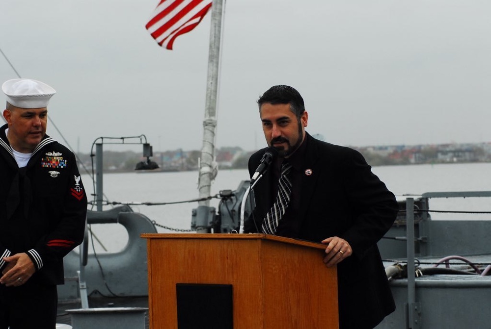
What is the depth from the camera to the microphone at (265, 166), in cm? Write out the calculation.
Edge pixels: (274, 147), (253, 186)
Real size across the view ~ 18.0 cm
Apparent size = sqrt((274 - 253)**2 + (186 - 147)**2) = 44 px
Focal length ~ 1340 px
Distance from the camera = focal length * real size / apparent size = 1340 * 18.0 / 44 = 548.2 cm
